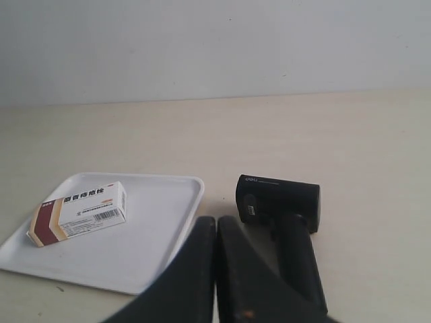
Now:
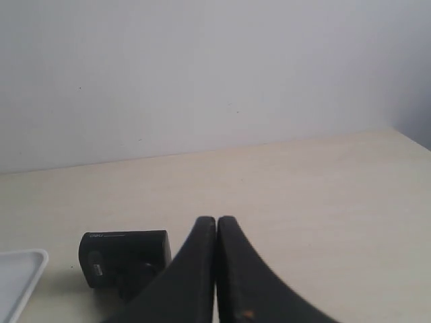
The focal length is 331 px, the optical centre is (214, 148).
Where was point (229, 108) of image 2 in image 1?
[396, 43]
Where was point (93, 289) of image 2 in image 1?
[243, 224]
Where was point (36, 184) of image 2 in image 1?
[187, 114]
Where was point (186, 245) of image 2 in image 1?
on the gripper
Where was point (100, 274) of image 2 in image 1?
[253, 214]
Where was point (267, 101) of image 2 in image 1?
out of view
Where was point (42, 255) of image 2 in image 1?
[199, 184]
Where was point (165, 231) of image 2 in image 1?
[318, 186]
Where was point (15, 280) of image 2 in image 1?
[178, 202]
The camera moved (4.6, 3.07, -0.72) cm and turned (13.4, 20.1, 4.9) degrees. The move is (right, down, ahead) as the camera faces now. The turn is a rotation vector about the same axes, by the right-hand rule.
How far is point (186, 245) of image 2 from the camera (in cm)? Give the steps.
Same point in image 1: it moves with the camera, so can't triangulate
Estimated depth: about 9.3 cm
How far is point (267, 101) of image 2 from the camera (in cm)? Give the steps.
Same point in image 1: out of view, so can't triangulate
Estimated depth: about 64.4 cm
